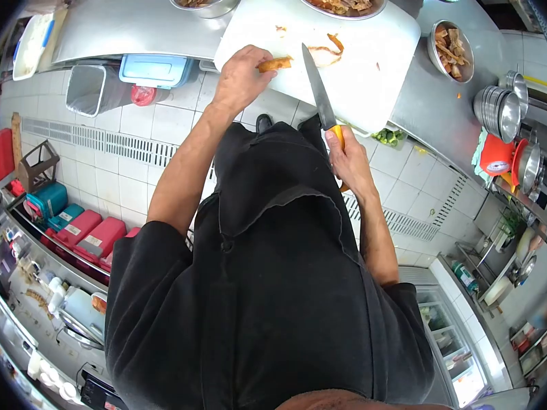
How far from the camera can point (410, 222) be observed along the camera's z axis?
5.406ft

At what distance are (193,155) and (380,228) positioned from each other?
13.79 inches

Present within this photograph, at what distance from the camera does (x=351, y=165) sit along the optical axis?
34.5 cm

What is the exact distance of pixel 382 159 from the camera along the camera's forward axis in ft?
4.347

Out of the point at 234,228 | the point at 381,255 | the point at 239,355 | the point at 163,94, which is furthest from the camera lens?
the point at 163,94

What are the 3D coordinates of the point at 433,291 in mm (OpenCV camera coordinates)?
(1823, 1000, 1731)

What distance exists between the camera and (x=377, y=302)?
0.220 meters

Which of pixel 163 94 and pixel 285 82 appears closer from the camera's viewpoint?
pixel 285 82

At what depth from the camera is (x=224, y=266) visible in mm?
210

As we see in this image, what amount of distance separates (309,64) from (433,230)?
221.8 cm

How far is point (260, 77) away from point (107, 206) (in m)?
1.965

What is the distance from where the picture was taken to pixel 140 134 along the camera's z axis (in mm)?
1228

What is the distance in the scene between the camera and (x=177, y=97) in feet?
3.652

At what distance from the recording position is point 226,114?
31.2 centimetres

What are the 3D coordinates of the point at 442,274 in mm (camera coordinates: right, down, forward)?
(2003, 838, 1797)

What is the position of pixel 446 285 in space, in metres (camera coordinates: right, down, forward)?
(2.007, 0.947, 1.684)

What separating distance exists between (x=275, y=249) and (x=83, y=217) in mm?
2457

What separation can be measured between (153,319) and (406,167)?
170.6 cm

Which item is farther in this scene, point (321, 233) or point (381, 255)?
point (381, 255)

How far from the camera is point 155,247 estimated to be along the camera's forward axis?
9.69 inches

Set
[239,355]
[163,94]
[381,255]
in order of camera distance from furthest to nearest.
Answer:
[163,94], [381,255], [239,355]

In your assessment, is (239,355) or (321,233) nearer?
(239,355)

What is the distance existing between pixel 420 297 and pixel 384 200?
5.268 ft
